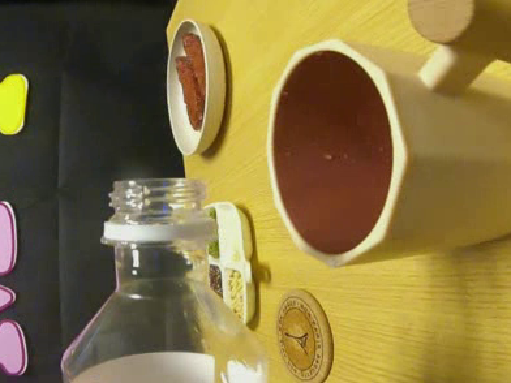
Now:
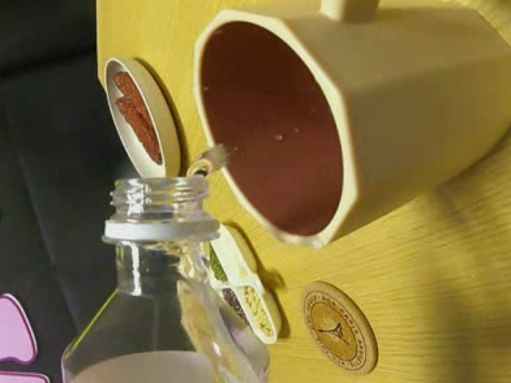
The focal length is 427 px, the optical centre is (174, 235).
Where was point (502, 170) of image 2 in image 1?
[504, 256]
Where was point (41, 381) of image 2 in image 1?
[8, 295]
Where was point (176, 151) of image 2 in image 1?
[217, 123]
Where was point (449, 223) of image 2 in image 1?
[440, 282]
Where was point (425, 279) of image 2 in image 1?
[400, 322]
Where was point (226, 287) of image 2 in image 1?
[215, 264]
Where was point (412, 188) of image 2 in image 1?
[426, 244]
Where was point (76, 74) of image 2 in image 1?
[143, 18]
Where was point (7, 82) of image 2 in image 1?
[81, 5]
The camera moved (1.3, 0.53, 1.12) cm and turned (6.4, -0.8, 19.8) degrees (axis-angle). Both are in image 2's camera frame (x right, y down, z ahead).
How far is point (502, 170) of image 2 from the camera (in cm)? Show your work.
In image 1: (504, 256)
Lens distortion: too large to triangulate
Estimated depth ≈ 14.1 cm
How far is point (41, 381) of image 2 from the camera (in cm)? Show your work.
In image 1: (8, 295)
Lens distortion: too large to triangulate
Estimated depth ≈ 68.5 cm
